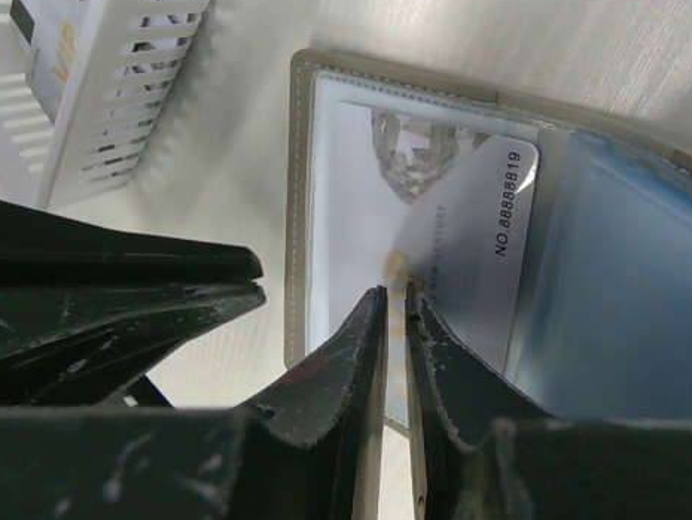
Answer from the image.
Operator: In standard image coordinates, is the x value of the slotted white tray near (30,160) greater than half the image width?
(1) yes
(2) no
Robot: (2)
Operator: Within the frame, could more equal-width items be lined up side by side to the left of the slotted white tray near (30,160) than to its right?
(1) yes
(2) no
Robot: (2)
